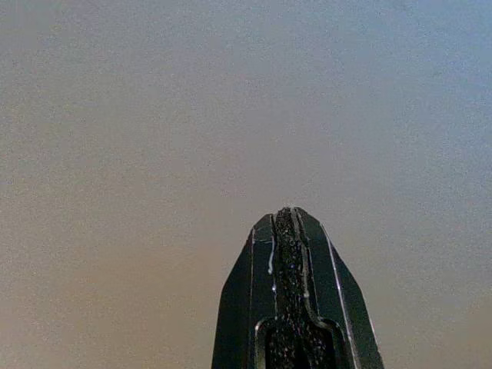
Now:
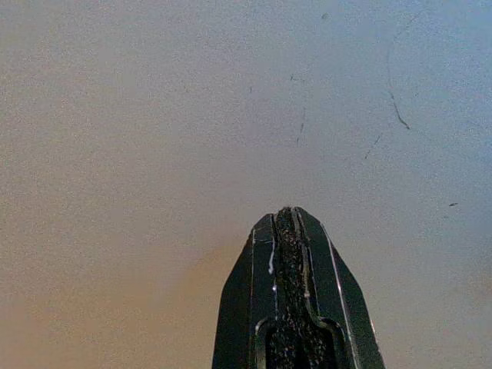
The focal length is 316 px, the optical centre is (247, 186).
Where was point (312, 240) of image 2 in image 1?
on the gripper
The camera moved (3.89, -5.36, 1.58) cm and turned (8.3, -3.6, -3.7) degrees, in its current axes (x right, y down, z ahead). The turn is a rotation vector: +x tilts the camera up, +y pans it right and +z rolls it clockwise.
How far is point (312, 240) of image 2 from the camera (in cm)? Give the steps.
Match in image 1: it moves with the camera, so can't triangulate
Depth by eye ≈ 8.2 cm
